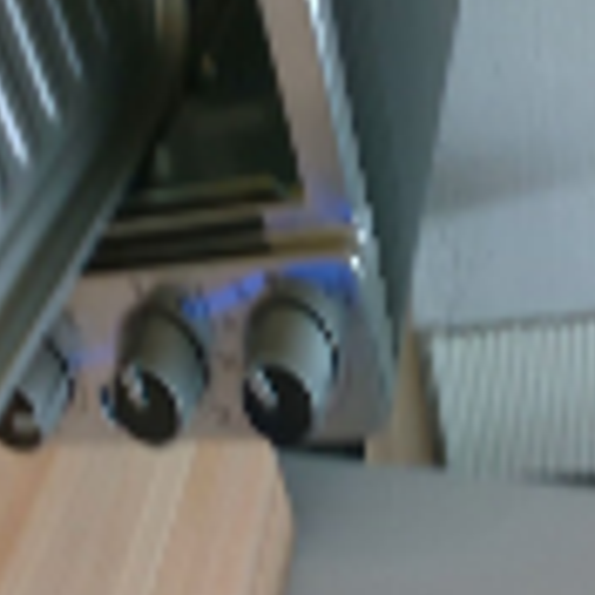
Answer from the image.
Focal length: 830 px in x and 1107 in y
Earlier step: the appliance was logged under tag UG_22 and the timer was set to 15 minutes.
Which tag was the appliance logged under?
The appliance was logged under tag UG_22.
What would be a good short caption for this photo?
Tilted close-up of oven control knobs
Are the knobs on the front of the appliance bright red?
No, they're grey and black.
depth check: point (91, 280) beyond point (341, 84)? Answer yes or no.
Yes
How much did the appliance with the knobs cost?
Can't tell from the photo.
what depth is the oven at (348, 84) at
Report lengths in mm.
Around 313 millimeters
